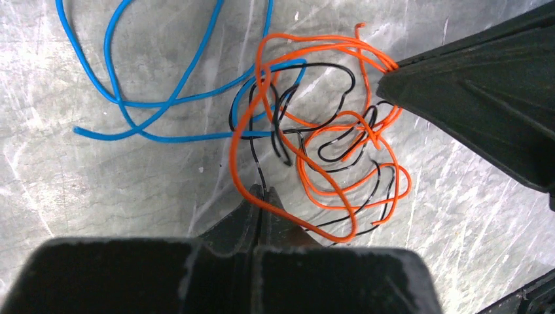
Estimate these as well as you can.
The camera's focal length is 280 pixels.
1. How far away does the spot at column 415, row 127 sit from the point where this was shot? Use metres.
0.190 metres
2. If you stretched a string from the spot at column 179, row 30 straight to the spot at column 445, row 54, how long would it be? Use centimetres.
11.0 centimetres
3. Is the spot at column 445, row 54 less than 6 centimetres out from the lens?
No
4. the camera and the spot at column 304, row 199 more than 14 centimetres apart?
Yes
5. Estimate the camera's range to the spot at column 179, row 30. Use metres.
0.114 metres
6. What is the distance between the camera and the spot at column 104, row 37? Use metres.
0.104 metres
